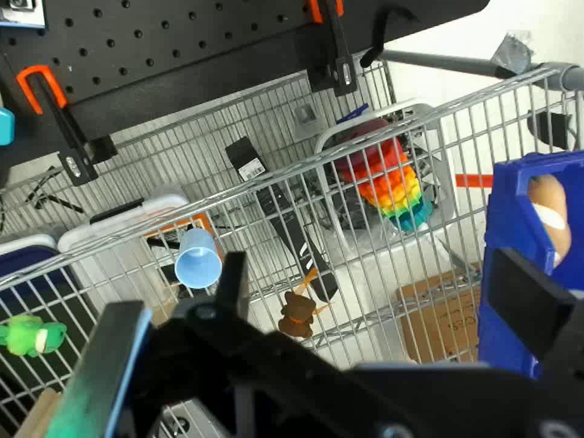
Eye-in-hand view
Prompt: Please tell me whether the surface at (567, 131) or the surface at (256, 331) is farther from the camera.
a) the surface at (256, 331) b) the surface at (567, 131)
Response: b

Prompt: Between the surface at (231, 255) and the surface at (416, 402), how far is it?
a) 8.3 centimetres b) 3.9 centimetres c) 17.4 centimetres d) 1.9 centimetres
Response: a

Prompt: What is the range offset of the surface at (231, 255) behind the surface at (382, 370)?
a) 9.4 centimetres b) 3.2 centimetres c) 5.5 centimetres d) 16.1 centimetres
Response: c

